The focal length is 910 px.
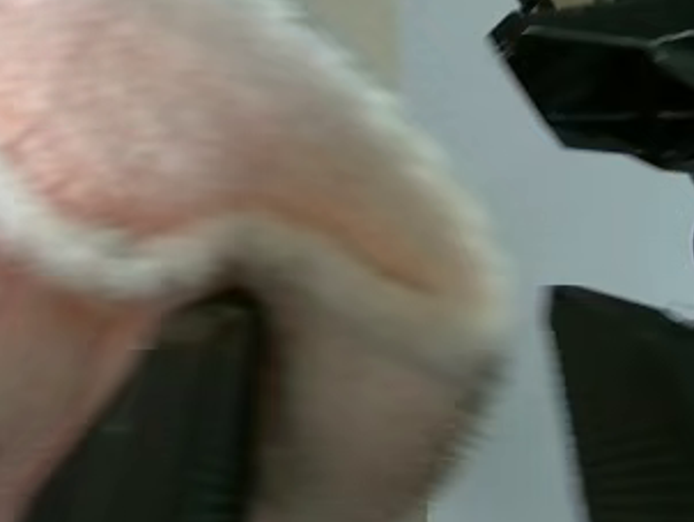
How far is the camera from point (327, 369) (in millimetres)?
89

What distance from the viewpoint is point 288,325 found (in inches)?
3.47

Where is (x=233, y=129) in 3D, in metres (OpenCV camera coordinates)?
(-0.012, -0.013, 0.092)

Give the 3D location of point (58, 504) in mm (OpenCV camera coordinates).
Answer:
(-21, 18, 65)

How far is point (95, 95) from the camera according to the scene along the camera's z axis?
9.4 cm

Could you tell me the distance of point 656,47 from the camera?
0.122 metres

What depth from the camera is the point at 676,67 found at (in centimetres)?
12.7

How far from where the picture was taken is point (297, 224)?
0.299ft

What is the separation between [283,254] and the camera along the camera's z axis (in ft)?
0.293

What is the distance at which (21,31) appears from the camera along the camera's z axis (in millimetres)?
92

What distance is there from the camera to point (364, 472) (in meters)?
0.093
